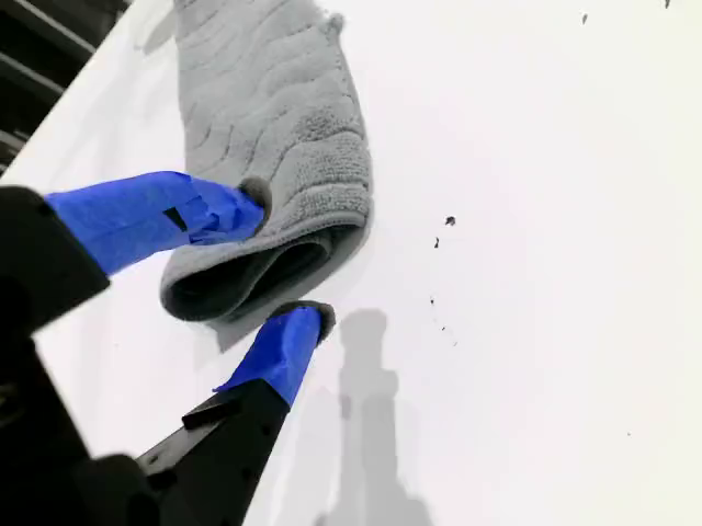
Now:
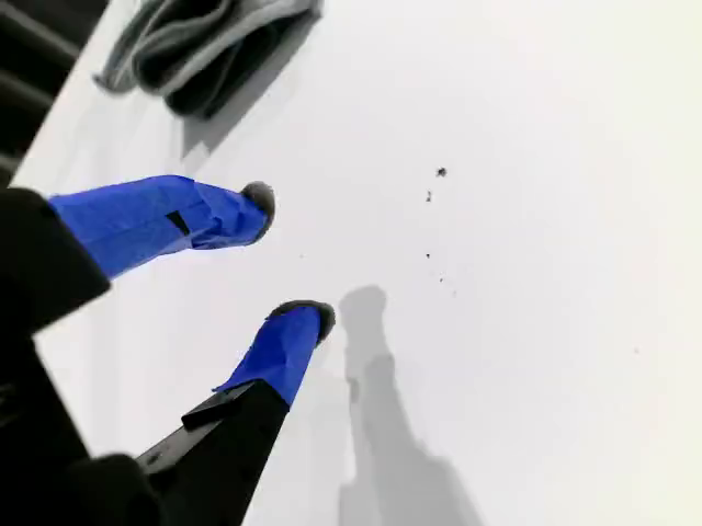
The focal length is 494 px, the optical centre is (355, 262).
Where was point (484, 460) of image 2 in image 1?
out of view
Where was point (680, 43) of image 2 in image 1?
out of view
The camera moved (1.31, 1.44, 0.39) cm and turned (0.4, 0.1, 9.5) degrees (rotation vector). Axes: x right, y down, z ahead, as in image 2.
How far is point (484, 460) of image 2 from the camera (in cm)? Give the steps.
Match in image 1: out of view, so can't triangulate
Estimated depth ≈ 13.0 cm
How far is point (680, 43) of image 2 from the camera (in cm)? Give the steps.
Match in image 1: out of view, so can't triangulate
Estimated depth ≈ 12.5 cm
